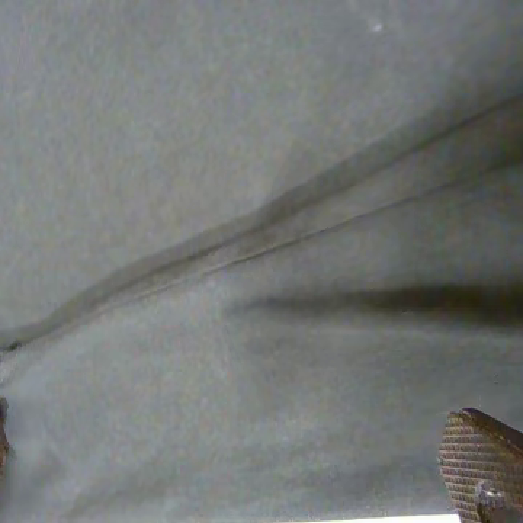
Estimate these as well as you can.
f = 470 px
What is the lateral distance, with direction, from the gripper tips to the black fabric at (279, 225)?
Options: left by 2.2 cm | right by 2.2 cm
right by 2.2 cm
Project the fingertip-to-black fabric at (279, 225) vector onto the approach axis: how long is it?
Options: 5.3 cm | 2.8 cm | 10.2 cm
10.2 cm
How big a vertical shift, in the gripper frame, aims the gripper at the black fabric at (279, 225)?
Up by 0.7 cm
